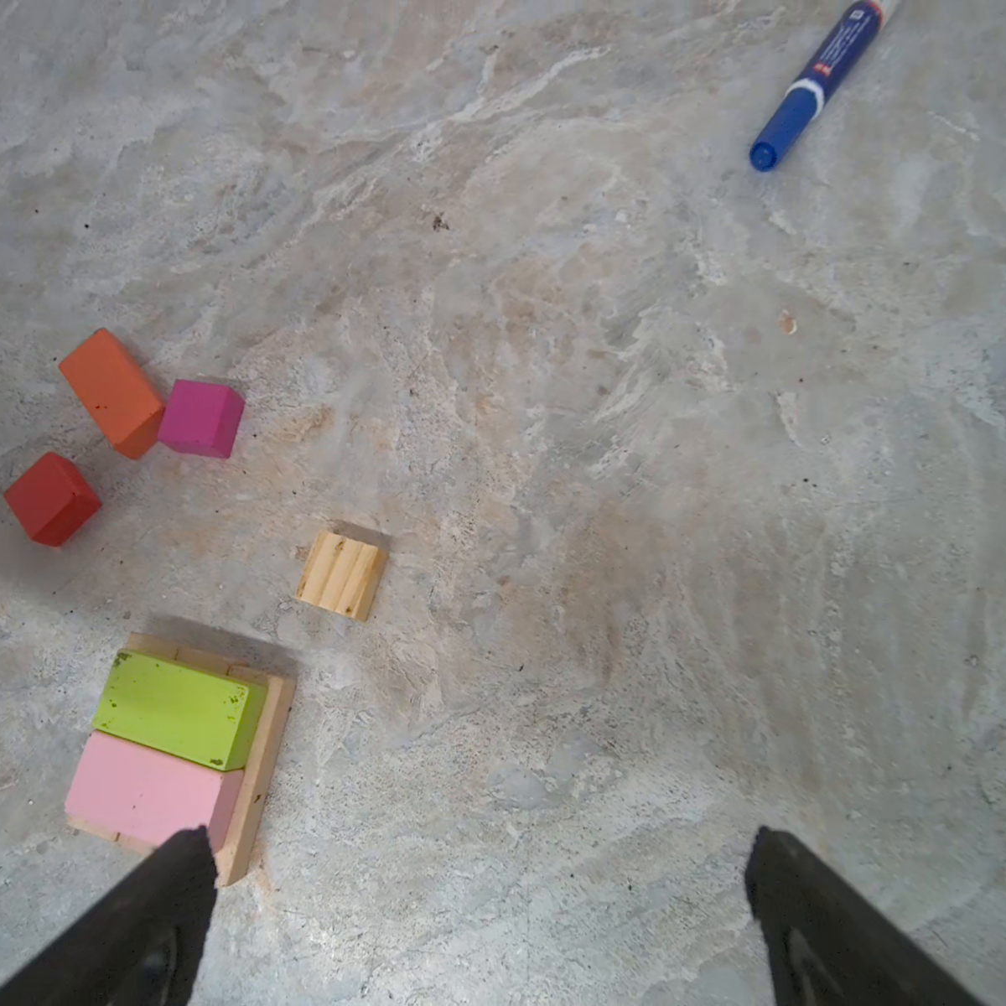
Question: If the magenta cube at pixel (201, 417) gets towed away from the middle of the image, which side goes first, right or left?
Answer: left

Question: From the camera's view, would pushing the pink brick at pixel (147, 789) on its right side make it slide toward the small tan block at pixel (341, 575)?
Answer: no

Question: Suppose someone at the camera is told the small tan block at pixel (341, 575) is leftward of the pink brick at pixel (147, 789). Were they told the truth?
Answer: no

